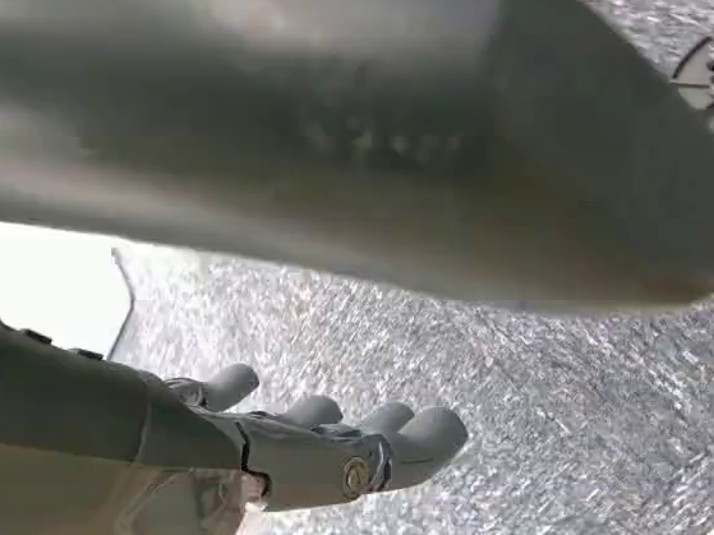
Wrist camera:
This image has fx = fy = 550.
- What is the distance between the camera and the spot at pixel (x=609, y=377) in cm? Reply in plain English.
- It's 56.7 cm away.
- Out of the spot at pixel (x=604, y=498) and the spot at pixel (x=379, y=337), which one is the farther away? Reply in plain English.
- Looks like the spot at pixel (x=379, y=337).
- ok so the spot at pixel (x=332, y=344) and the spot at pixel (x=470, y=488), which one is further away from the camera in this shot
Reply in plain English.
- It would be the spot at pixel (x=332, y=344).
